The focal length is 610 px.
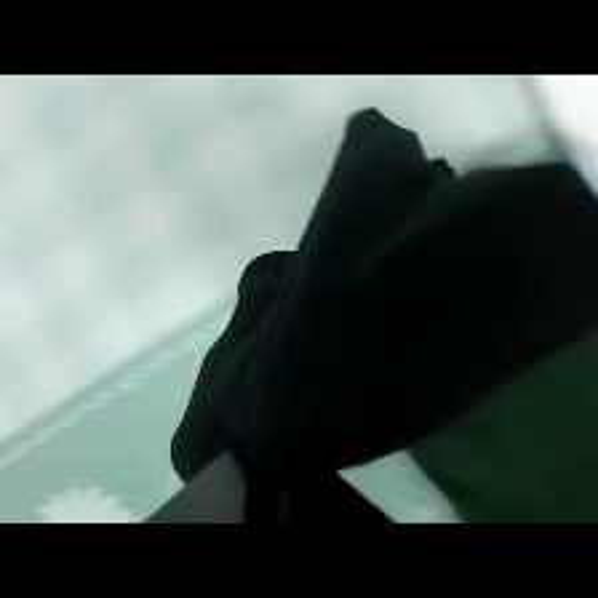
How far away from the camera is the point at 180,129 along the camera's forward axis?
0.512 m

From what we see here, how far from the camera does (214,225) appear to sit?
1.695 feet

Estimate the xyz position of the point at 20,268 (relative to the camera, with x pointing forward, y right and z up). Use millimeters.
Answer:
(568, -222, 60)

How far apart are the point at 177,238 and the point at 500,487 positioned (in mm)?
330

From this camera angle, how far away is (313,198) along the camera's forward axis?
49.2cm

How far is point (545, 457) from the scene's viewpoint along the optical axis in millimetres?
460

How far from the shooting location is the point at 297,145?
0.489 meters

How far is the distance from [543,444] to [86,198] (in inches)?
16.75

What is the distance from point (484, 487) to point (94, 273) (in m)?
0.375

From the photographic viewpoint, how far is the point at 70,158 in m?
0.540

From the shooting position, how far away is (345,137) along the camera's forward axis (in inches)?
18.61

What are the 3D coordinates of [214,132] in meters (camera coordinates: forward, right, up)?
(0.505, -0.037, 0.165)

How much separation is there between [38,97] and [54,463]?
337 millimetres

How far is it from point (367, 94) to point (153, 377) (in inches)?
11.70

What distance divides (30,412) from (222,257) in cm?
24.5

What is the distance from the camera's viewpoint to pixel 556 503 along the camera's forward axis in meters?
0.467

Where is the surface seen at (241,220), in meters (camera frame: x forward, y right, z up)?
(0.510, -0.015, 0.094)

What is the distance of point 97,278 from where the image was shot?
0.551 m
